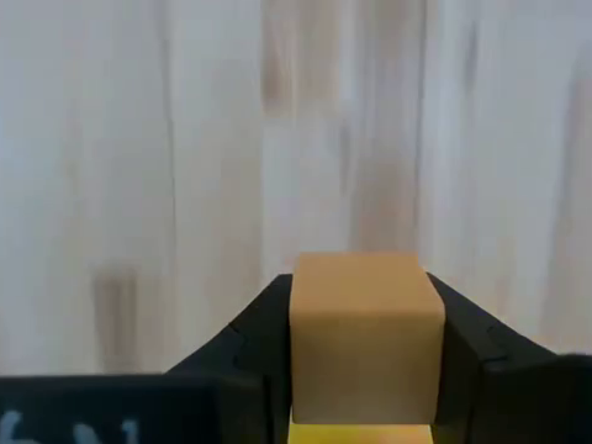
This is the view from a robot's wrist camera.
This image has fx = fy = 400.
- From this vantage point, how far off is the surface at (x=64, y=337)? I need it in inches.
- ~8.1 inches
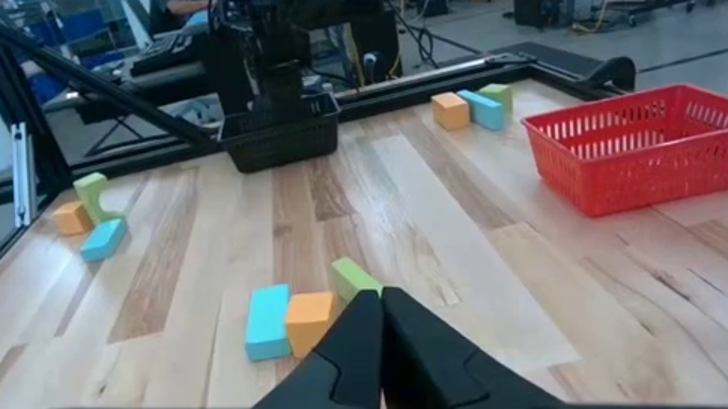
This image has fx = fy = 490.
- From this vantage point, how far off is the surface at (x=561, y=248)? I need it in inches.
- ~14.4 inches
